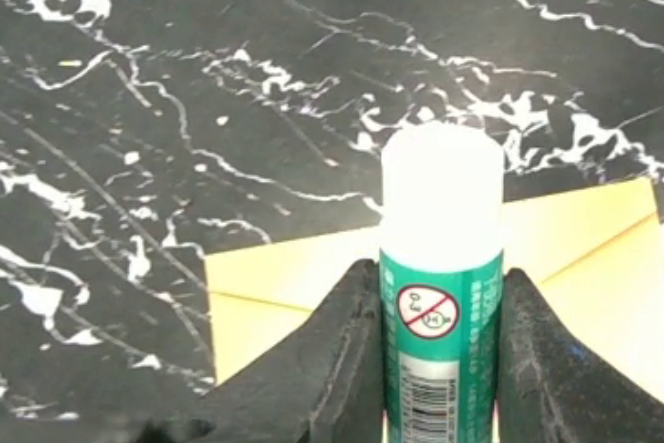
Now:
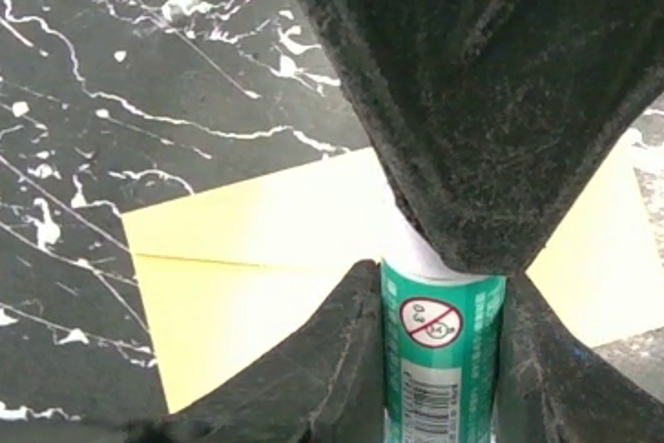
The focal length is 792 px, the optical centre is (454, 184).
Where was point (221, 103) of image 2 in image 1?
[303, 167]
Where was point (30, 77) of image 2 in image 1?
[144, 132]
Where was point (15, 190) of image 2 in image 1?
[117, 226]
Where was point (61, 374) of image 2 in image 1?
[131, 394]
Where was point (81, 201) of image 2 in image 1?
[171, 241]
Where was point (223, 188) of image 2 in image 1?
[295, 241]
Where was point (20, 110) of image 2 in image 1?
[132, 159]
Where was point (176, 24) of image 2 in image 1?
[272, 98]
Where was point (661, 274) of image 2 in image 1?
out of view
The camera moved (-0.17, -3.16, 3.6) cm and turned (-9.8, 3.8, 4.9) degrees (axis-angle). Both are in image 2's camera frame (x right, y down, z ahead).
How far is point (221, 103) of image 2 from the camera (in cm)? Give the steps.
Match in image 1: (303, 167)
Lens distortion: small
With the camera's turn undone = (303, 167) rotated by (9.8, -3.8, -4.9) degrees = (238, 44)
Disparity in y = 44 - 103 = -59 px
Pixels from centre = 44 - 184 = -140 px
Depth = (focal length * move down - pixels from centre * move ahead) / disparity = (792 * (-3.16) - (-140) * 3.6) / (-59) = (-2502.72 - (-504)) / (-59) = -1998.72 / (-59) = 33.9 cm
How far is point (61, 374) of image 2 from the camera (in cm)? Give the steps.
Match in image 1: (131, 394)
Lens distortion: small
With the camera's turn undone = (131, 394) rotated by (9.8, -3.8, -4.9) degrees = (93, 287)
Disparity in y = 287 - 374 = -87 px
Pixels from centre = 287 - 184 = 103 px
Depth = (focal length * move down - pixels from centre * move ahead) / disparity = (792 * (-3.16) - 103 * 3.6) / (-87) = (-2502.72 - 370.8) / (-87) = -2873.52 / (-87) = 33.0 cm
